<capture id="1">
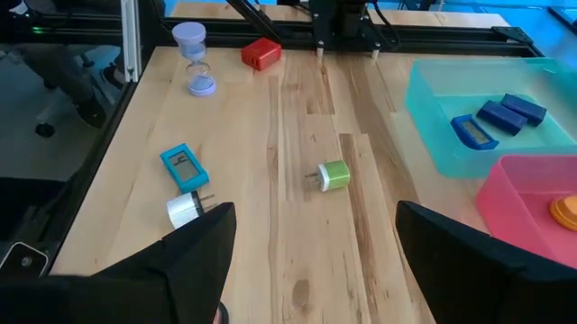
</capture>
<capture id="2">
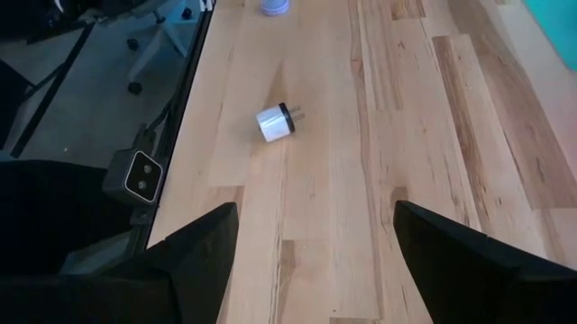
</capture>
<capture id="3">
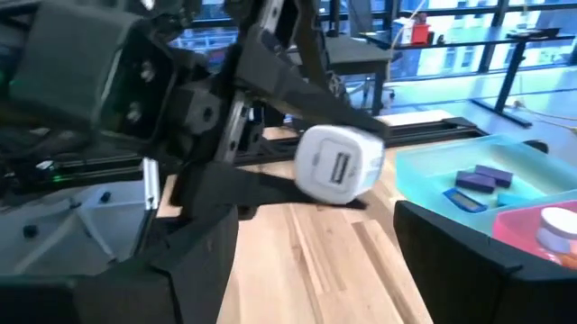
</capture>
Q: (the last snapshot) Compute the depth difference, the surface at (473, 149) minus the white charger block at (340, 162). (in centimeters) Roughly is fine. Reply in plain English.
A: Something like 48 cm.
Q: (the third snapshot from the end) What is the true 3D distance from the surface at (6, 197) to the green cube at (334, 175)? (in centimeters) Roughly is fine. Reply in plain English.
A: Around 66 cm, point to point.
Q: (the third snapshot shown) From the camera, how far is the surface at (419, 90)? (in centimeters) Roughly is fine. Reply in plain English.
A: The surface at (419, 90) sits about 372 cm away.
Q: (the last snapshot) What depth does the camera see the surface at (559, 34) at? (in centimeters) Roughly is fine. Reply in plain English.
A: About 260 cm from the camera.
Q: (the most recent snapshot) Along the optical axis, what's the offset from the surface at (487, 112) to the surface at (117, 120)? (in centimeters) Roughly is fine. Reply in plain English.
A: Depth difference is -298 cm.
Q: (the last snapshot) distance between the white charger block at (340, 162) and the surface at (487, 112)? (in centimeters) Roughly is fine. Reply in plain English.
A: About 365 cm, straight-line.
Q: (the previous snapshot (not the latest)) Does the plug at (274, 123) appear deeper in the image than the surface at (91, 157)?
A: No.
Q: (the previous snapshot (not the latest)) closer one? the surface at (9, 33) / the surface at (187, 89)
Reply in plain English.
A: That's the surface at (187, 89).
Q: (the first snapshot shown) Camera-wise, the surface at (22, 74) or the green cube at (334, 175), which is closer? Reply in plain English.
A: It looks like the green cube at (334, 175) is nearer.
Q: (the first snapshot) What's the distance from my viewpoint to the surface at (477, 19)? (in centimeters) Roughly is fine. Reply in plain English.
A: Looks like 68 cm.
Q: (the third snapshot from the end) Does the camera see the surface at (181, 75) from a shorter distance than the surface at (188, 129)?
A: No.
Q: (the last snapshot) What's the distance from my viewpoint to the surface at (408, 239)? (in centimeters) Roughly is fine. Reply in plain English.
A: It's 10 cm away.
